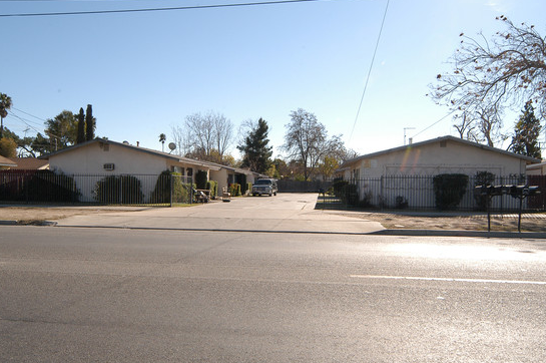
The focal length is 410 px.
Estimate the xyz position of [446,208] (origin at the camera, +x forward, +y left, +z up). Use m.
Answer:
(21.48, -9.10, -1.40)

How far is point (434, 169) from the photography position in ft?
75.8

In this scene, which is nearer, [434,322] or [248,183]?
[434,322]

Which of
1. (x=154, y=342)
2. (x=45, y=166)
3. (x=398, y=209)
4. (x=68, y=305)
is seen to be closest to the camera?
(x=154, y=342)

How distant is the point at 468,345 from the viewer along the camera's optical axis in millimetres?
4005

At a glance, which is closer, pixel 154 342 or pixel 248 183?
pixel 154 342

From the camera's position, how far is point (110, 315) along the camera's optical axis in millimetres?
4813

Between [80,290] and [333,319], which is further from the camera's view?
[80,290]

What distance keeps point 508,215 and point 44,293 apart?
1958 centimetres

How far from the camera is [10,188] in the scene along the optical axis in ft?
83.6

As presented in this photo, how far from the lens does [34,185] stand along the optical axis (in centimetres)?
2547

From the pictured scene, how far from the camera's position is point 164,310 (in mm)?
5003

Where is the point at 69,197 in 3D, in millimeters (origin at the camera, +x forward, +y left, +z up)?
(25631, 12530, -967)

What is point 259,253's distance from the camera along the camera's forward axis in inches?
353

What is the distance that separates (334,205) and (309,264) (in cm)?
1906

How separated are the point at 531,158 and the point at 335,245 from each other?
17596mm

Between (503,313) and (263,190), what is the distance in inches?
1574

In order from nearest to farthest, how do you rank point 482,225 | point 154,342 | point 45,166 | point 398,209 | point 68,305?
point 154,342
point 68,305
point 482,225
point 398,209
point 45,166

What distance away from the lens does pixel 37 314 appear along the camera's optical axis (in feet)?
15.9

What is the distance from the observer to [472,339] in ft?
13.6

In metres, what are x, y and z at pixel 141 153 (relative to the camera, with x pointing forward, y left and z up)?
(26.05, 8.23, 1.72)

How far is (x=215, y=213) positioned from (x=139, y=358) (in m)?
15.6

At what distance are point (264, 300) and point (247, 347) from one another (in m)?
1.48
